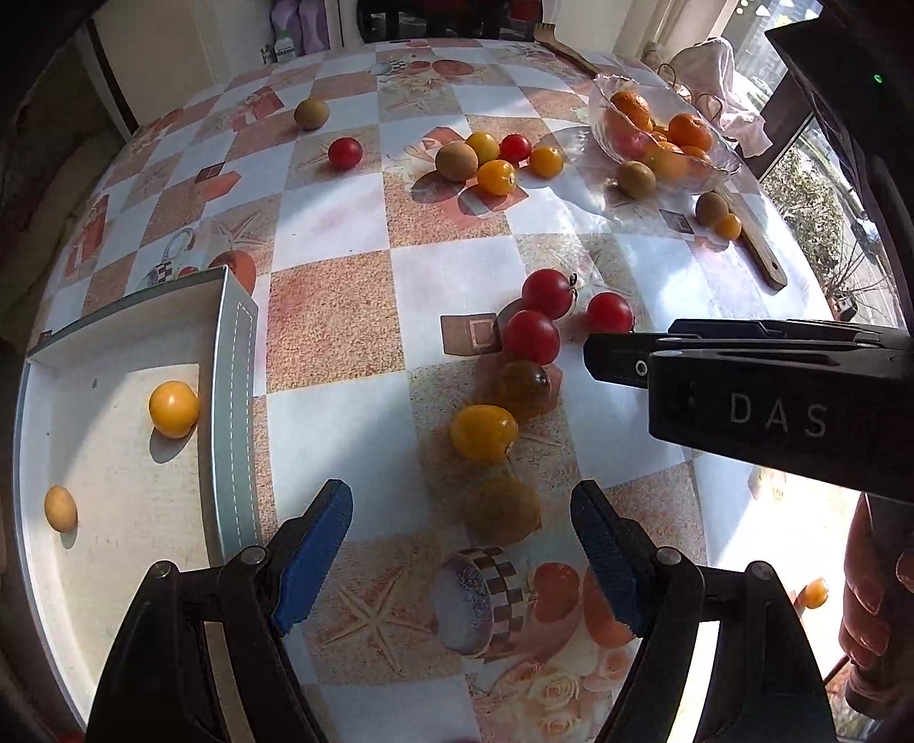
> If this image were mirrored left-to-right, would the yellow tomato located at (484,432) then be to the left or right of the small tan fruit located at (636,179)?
right
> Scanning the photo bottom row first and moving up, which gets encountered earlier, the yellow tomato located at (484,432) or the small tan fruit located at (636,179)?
the yellow tomato
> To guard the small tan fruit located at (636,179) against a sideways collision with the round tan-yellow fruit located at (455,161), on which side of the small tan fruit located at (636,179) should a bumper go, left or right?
left
